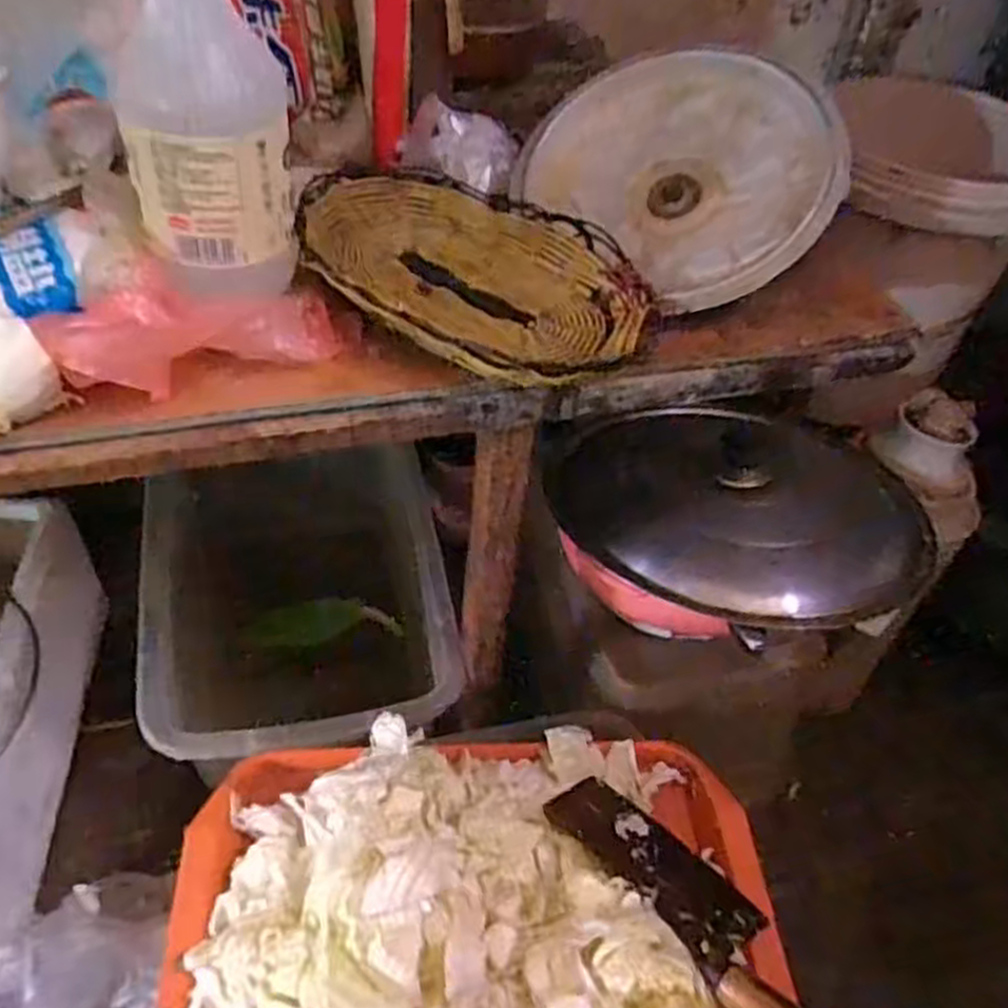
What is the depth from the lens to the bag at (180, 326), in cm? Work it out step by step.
Opposite edges: (53, 364), (323, 298)
Actual size across the view ≈ 15.0 cm
Size in the image = sqrt((323 - 53)^2 + (364 - 298)^2) = 278 px
Focal length ≈ 830 px
Depth = focal length * actual size / size in the image = 830 * 15.0 / 278 = 44.8 cm
